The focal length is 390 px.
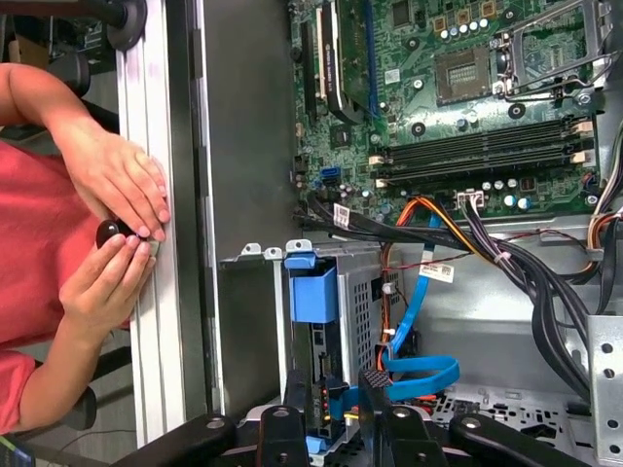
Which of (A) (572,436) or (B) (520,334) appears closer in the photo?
(A) (572,436)

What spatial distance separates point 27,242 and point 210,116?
0.528 metres

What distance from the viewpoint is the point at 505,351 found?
319mm

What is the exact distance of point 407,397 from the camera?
0.166 meters

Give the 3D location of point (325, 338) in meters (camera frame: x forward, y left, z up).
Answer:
(0.224, -0.009, -0.057)

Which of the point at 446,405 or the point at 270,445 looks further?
the point at 446,405

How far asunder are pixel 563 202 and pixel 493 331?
11.7 cm

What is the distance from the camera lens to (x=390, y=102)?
0.344m

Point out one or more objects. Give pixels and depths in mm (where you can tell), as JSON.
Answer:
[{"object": "flat blue data cable", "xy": [444, 377]}, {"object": "disk", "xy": [321, 363], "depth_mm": 225}]

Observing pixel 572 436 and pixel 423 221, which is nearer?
pixel 572 436

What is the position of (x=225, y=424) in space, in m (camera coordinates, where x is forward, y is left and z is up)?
(0.103, 0.023, -0.050)

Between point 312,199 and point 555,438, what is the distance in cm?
24.0

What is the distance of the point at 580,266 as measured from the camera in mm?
284

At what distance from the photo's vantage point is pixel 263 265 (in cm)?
32.6

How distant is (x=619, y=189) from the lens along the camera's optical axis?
26.3 centimetres

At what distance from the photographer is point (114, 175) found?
488 mm

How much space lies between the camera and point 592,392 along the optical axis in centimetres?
15.8

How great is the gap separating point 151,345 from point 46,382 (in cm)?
20.7
